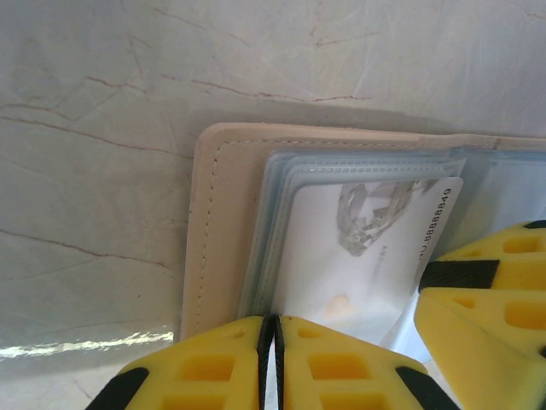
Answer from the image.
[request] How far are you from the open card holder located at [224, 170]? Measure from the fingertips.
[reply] 4.9 cm, roughly.
